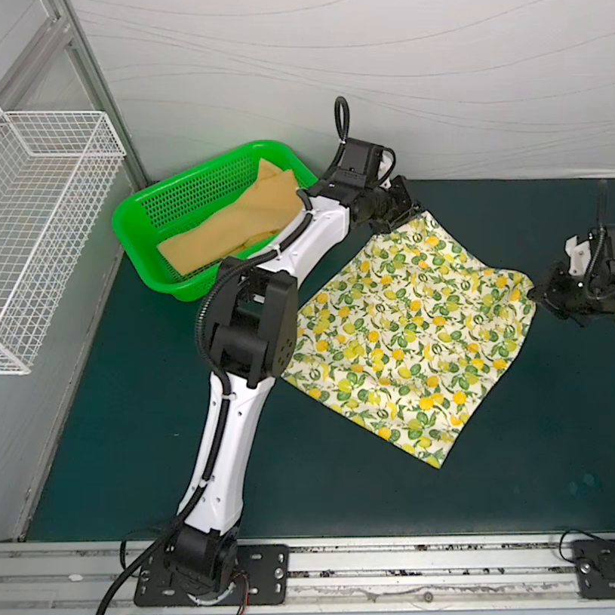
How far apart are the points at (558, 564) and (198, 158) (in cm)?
97.7
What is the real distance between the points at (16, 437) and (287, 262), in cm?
55.3
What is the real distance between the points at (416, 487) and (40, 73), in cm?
86.0
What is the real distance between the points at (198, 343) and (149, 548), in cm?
28.1
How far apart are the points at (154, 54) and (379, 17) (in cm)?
42.2
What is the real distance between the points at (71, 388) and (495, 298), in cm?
77.0
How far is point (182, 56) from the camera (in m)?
1.025
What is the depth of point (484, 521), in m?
0.800
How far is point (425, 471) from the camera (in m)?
0.846
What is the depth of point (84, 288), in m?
1.035
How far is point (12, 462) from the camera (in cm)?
82.9
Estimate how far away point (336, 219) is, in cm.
75.1
